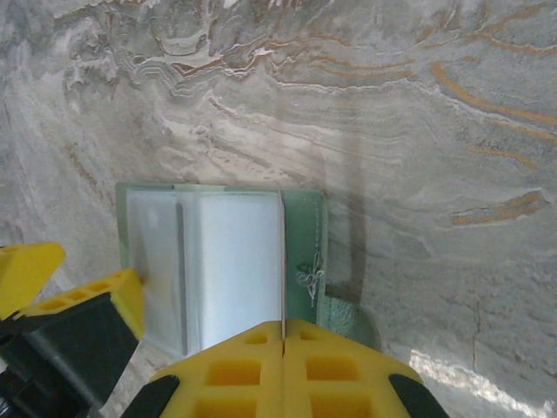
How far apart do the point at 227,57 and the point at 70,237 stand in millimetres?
235

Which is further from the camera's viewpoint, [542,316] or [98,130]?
[98,130]

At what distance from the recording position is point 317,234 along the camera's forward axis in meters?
0.133

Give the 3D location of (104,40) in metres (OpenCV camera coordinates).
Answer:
(-0.131, -0.126, 0.251)

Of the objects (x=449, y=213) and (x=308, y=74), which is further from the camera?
(x=308, y=74)

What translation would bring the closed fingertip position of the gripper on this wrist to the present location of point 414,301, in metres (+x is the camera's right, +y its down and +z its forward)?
(0.045, -0.004, 0.021)

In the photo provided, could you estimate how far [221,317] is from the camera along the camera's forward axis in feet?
0.554

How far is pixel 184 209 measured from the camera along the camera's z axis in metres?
0.183

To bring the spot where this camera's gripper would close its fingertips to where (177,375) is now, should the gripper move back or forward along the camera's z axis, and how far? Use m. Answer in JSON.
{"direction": "back", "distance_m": 0.029}

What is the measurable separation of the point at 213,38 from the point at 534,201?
15.7cm

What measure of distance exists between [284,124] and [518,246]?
0.314 ft

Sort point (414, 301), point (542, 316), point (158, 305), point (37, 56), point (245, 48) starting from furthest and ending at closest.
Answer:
point (37, 56) > point (158, 305) > point (245, 48) > point (414, 301) > point (542, 316)

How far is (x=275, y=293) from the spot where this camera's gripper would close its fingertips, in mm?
53

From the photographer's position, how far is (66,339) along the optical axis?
0.152m

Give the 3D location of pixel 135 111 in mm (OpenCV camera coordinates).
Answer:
(-96, -65, 226)

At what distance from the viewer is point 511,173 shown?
3.78 inches

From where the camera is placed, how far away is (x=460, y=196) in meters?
0.104

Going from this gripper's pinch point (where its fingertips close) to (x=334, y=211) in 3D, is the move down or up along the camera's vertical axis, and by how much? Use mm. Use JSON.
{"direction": "up", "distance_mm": 35}

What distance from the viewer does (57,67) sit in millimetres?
310

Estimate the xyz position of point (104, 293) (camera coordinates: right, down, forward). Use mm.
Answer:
(-89, 43, 172)

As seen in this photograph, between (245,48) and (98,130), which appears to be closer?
(245,48)

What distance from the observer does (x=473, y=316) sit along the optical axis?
4.06 inches

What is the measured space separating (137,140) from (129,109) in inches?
0.96

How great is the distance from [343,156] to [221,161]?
2.74 inches

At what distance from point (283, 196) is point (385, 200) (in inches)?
1.68

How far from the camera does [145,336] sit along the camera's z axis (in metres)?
0.219

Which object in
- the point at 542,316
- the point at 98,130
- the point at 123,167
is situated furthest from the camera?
the point at 98,130
